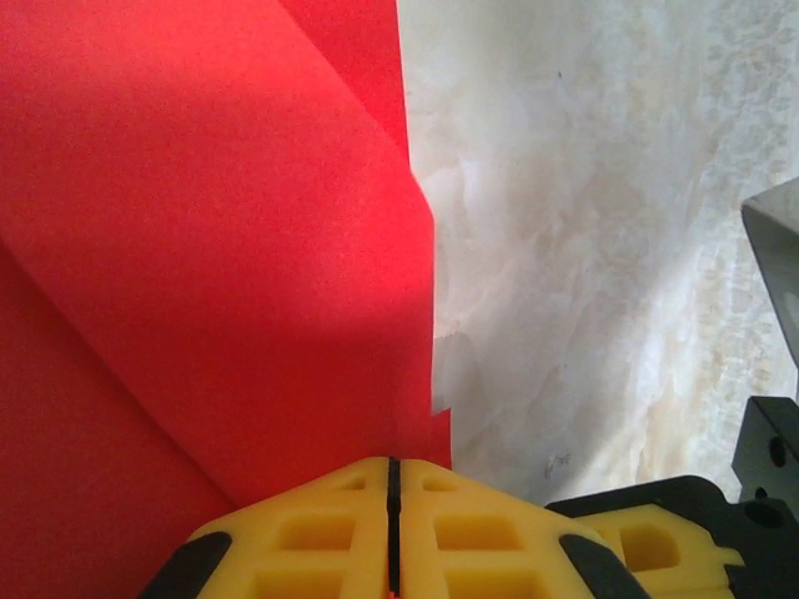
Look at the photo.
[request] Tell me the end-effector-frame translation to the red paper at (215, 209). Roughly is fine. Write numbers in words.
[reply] two centimetres to the left, five centimetres up and one centimetre back
